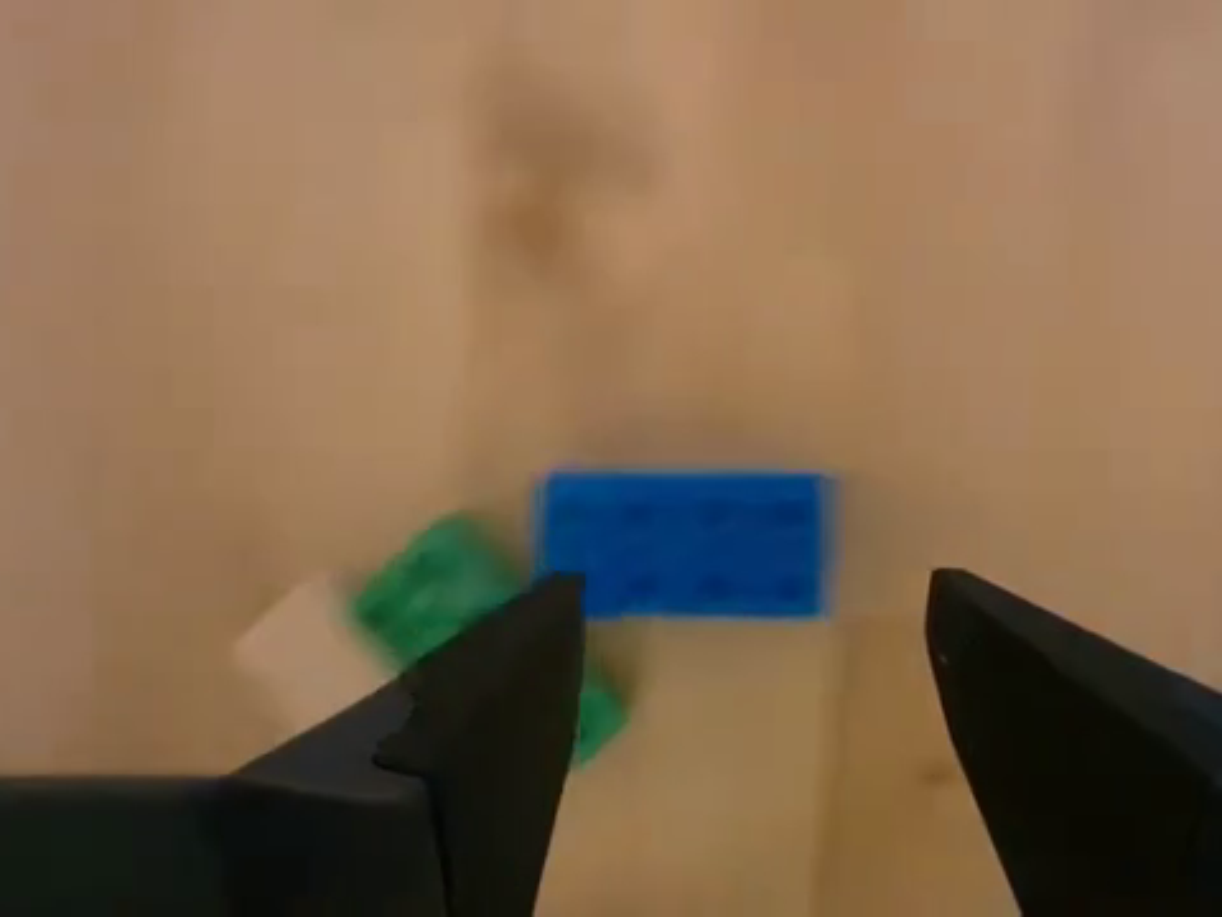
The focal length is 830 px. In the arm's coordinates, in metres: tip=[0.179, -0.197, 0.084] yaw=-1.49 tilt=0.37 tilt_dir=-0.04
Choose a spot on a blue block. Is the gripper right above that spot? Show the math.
Blue block: at (683, 541)
Where the gripper would land: (698, 556)
Gap right in the image: about -0.004 m
Gap up in the image: about 0.003 m
Image right, in the arm's axes = (cos(yaw), sin(yaw)) = (cos(-1.49), sin(-1.49)) = (0.081, -0.997)
Image up, in the arm's axes = (-sin(yaw), cos(yaw)) = (0.997, 0.081)
Move = gap right * image right + gap up * image up = -0.004 * (0.081, -0.997) + 0.003 * (0.997, 0.081) = (0.003, 0.004) m
Target = tip + move = (0.179, -0.197) + (0.003, 0.004) = (0.182, -0.193) m
Length of the move = sqrt(0.003^2 + 0.004^2) = 0.005 m
Lined up (within 0.02 m)? 0.005 < 0.02, so yes
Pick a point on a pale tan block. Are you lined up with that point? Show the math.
Pale tan block: at (299, 635)
Where the gripper would land: (698, 556)
Gap right in the image: about -0.101 m
Gap up in the image: about -0.021 m
Image right, in the arm's axes = (cos(yaw), sin(yaw)) = (cos(-1.49), sin(-1.49)) = (0.081, -0.997)
Image up, in the arm's axes = (-sin(yaw), cos(yaw)) = (0.997, 0.081)
Move = gap right * image right + gap up * image up = -0.101 * (0.081, -0.997) + (-0.021) * (0.997, 0.081) = (-0.029, 0.099) m
Target = tip + move = (0.179, -0.197) + (-0.029, 0.099) = (0.150, -0.098) m
Length of the move = sqrt((-0.029)^2 + 0.099^2) = 0.103 m
Lined up (within 0.02 m)? 0.103 >= 0.02, so no
